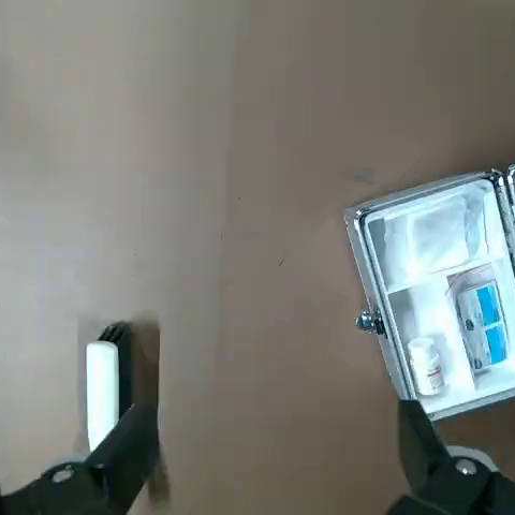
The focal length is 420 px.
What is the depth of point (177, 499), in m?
0.593
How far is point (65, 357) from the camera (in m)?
0.563
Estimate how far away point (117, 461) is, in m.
0.110
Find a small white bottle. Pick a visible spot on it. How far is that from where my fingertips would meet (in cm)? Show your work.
Where the fingertips would meet: pixel (281, 404), depth ≈ 15.6 cm
Small white bottle: pixel (425, 359), depth ≈ 46.3 cm
Ahead = object depth − fingertip depth = 46.3 − 15.6 = 30.7 cm
Right of the fingertips ≈ 14.4 cm
Down from the fingertips ≈ 5.8 cm
Distance = √(ahead² + right² + down²) = √(30.7² + 14.4² + 5.8²) = 34.4 cm
